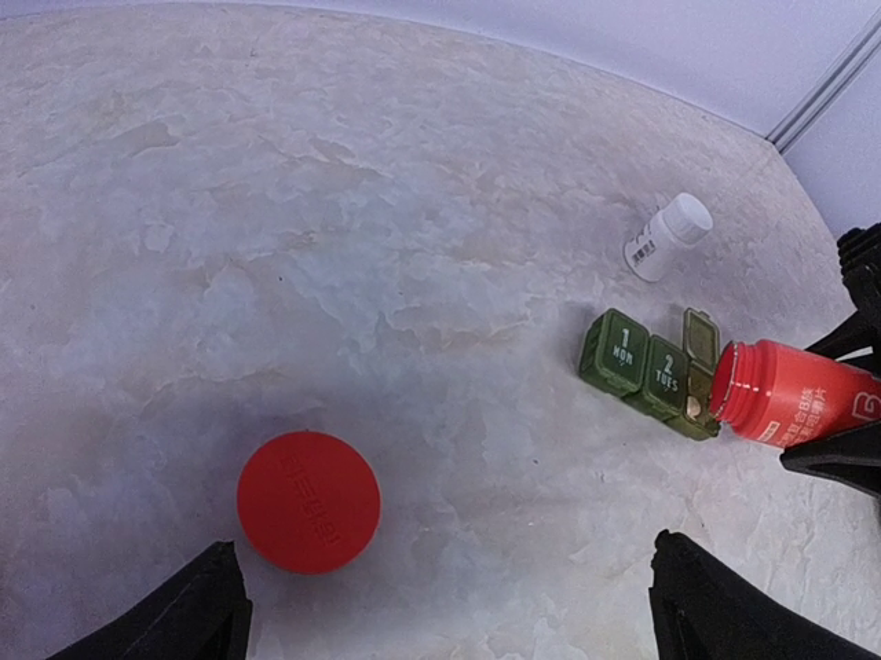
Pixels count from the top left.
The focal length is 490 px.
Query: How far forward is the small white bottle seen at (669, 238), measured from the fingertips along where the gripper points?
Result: 0.204 m
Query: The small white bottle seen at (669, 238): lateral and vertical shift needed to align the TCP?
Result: right 0.138 m, then up 0.019 m
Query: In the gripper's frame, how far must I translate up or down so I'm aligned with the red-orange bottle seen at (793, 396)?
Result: down 0.022 m
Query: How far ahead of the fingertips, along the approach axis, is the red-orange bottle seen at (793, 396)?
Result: 0.089 m
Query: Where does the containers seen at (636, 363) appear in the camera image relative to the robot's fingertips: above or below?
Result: above
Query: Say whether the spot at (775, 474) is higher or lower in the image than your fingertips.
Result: higher
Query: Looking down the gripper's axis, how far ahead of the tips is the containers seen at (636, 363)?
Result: 0.136 m
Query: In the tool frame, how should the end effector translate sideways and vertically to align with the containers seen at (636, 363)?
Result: right 0.097 m, then down 0.029 m
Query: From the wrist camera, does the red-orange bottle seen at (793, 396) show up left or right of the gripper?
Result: right
